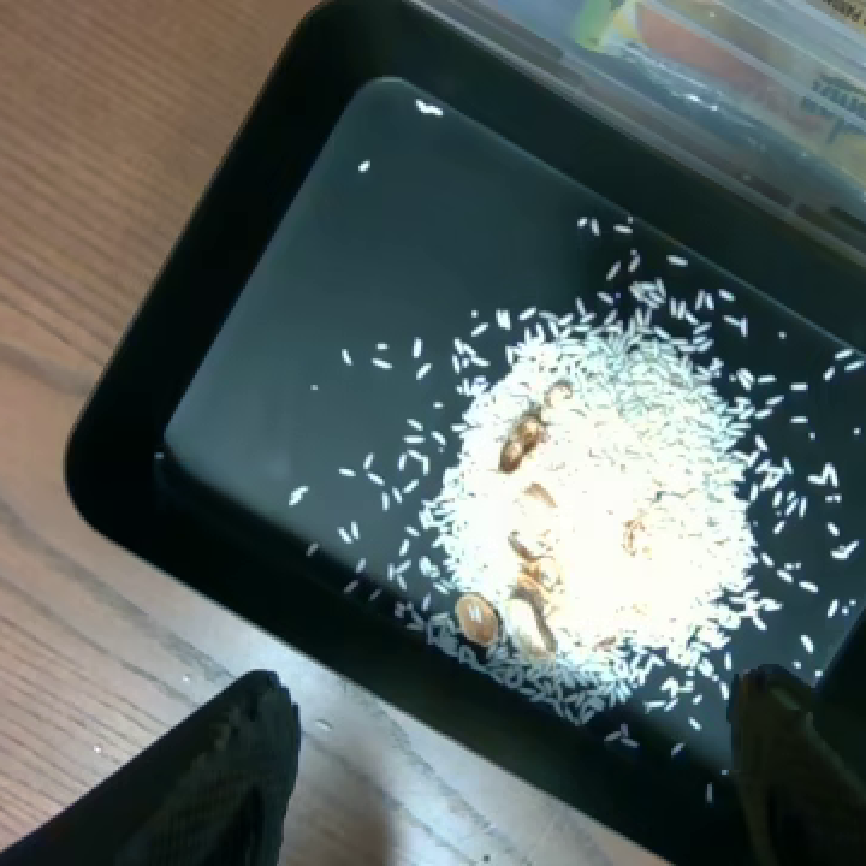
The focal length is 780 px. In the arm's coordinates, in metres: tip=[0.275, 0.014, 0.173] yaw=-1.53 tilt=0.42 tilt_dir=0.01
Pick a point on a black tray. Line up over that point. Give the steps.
Black tray: at (489, 171)
Spot straight below the gripper: (493, 511)
Error right in the picture ≈ -0.002 m
Error up in the picture ≈ 0.118 m
Picture right, in the arm's axes = (cos(yaw), sin(yaw)) = (cos(-1.53), sin(-1.53)) = (0.041, -0.999)
Picture up, in the arm's axes = (-sin(yaw), cos(yaw)) = (0.999, 0.041)
Move = error right × picture right + error up × picture up = -0.002 × (0.041, -0.999) + 0.118 × (0.999, 0.041) = (0.118, 0.007) m
Goal = tip + move = (0.275, 0.014) + (0.118, 0.007) = (0.393, 0.021) m
Distance to move = √(0.118² + 0.007²) = 0.118 m
Lined up before moving (within 0.02 m)? 0.118 ≥ 0.02, so no
